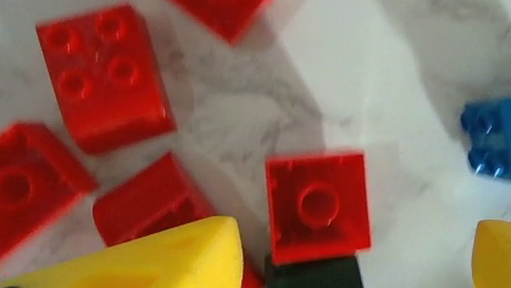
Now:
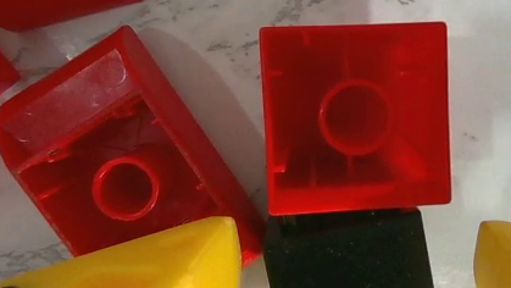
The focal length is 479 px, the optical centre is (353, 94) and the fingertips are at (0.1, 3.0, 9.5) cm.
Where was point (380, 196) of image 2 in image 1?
[333, 249]
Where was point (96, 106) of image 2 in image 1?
[159, 204]
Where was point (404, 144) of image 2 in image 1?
[345, 218]
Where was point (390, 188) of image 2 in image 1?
[338, 244]
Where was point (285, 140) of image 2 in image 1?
[280, 222]
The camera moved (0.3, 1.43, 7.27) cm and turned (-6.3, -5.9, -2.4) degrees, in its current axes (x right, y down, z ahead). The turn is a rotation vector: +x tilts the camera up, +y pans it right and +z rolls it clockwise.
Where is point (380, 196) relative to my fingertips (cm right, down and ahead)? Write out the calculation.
Same point in image 1: (333, 249)
Lens distortion: small
Corrected for the turn = (333, 249) rotated by (6.3, 5.9, 2.4) degrees = (377, 193)
Disparity in x = 377 − 380 = -3 px, too small to triangulate
Estimated depth ≈ 8.3 cm
Right of the camera = (x − centre x) × depth ÷ focal length = (380 − 353) × 8.3 ÷ 479 = 0.5 cm
Down from the camera = (y − centre y) × depth ÷ focal length = (196 − 94) × 8.3 ÷ 479 = 1.8 cm
From the fingertips = (right, down, depth) − fingertips = (0.5, 1.8, 8.3) − (0.1, 3.0, 9.5) = (0.4, -1.2, -1.2) cm
Would closing now pinch that exact spot? maybe
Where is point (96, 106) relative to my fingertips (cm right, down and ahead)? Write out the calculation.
Same point in image 1: (159, 204)
Lens distortion: small
Corrected for the turn = (159, 204) rotated by (6.3, 5.9, 2.4) degrees = (214, 140)
Disparity in x = 214 − 96 = 118 px
Pixels from centre = 214 − 353 = -139 px
Depth = (focal length × move right − pixels from centre × move ahead) ÷ disparity = (479 × 0.3 − (-139) × 7.27) ÷ 118 = (143.7 − (-1010.53)) ÷ 118 = 1154.23 ÷ 118 = 9.8 cm
Right of the camera = (x − centre x) × depth ÷ focal length = (96 − 353) × 9.8 ÷ 479 = -5.3 cm
Down from the camera = (y − centre y) × depth ÷ focal length = (106 − 94) × 9.8 ÷ 479 = 0.2 cm
From the fingertips = (right, down, depth) − fingertips = (-5.3, 0.2, 9.8) − (0.1, 3.0, 9.5) = (-5.4, -2.8, 0.3) cm
Would closing now pinch that exact spot? no
